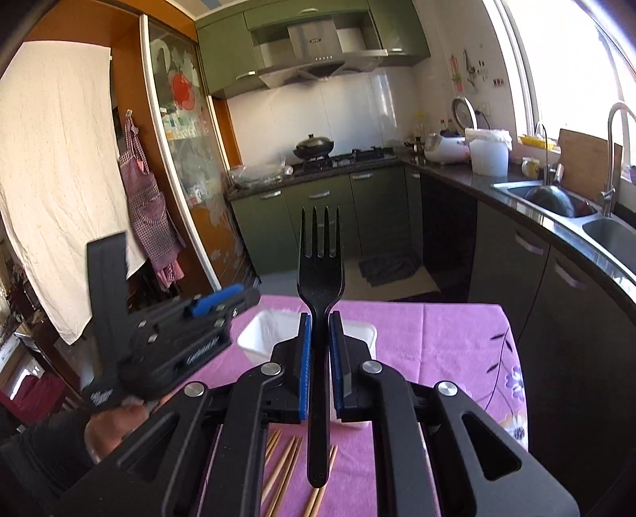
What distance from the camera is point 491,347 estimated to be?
32.0cm

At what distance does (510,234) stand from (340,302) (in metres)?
0.60

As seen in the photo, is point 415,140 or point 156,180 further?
point 415,140

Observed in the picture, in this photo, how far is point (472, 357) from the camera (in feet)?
1.05

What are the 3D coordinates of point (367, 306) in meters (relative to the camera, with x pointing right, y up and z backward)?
(0.107, -0.090, -0.498)

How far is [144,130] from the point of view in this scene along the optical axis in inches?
36.57

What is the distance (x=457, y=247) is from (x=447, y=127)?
3.527ft

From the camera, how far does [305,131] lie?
192.5cm

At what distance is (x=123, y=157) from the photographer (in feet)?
3.09

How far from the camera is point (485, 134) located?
0.79 m

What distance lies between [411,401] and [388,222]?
5.993ft

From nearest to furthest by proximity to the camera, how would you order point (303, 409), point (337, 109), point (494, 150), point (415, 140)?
point (303, 409)
point (494, 150)
point (415, 140)
point (337, 109)

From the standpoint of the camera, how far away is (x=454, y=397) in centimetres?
6.0

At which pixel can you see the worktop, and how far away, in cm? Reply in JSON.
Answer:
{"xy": [437, 338], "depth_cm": 37.7}

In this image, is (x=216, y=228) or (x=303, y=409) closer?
(x=303, y=409)

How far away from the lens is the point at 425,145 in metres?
1.24

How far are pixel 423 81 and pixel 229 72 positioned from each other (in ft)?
5.23

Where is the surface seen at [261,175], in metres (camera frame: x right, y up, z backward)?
(-0.399, 0.645, -1.700)
